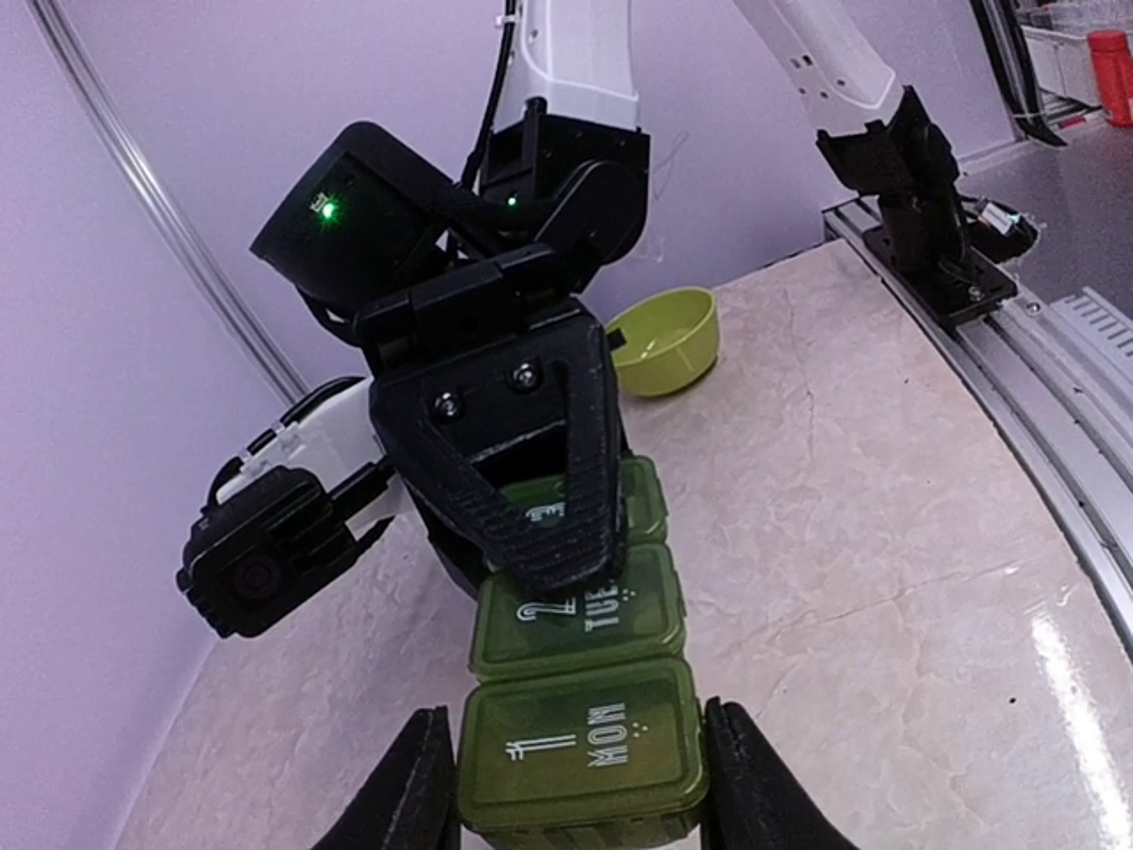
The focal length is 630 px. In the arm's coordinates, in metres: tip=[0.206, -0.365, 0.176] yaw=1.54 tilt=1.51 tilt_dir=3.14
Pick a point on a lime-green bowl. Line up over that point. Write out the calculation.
Lime-green bowl: at (682, 344)
Where the gripper would land: (576, 735)
Offset right in the picture ≈ 0.035 m
Offset up in the picture ≈ 0.369 m
Picture right, in the arm's axes = (cos(yaw), sin(yaw)) = (cos(1.54), sin(1.54)) = (0.031, 1.000)
Picture up, in the arm's axes = (-sin(yaw), cos(yaw)) = (-1.000, 0.031)
Move = offset right × picture right + offset up × picture up = 0.035 × (0.031, 1.000) + 0.369 × (-1.000, 0.031) = (-0.368, 0.046) m
Goal = tip + move = (0.206, -0.365) + (-0.368, 0.046) = (-0.162, -0.319) m
Distance to move = √((-0.368)² + 0.046²) = 0.371 m
Lined up already (within 0.02 m)? 0.371 ≥ 0.02, so no
